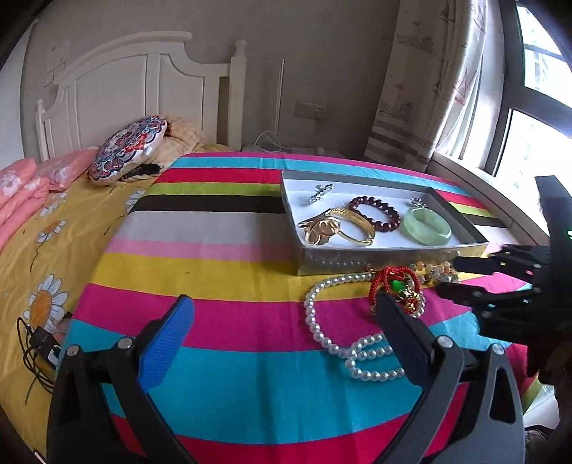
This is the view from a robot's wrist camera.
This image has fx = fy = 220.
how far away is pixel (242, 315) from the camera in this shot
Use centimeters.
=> 15.6 cm.
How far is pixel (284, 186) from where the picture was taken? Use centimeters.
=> 26.3 cm.
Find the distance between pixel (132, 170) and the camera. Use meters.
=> 0.658 m.
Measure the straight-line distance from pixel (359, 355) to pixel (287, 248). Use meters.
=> 0.125 m.
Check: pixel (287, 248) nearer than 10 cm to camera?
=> No.
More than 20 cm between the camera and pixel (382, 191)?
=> Yes.
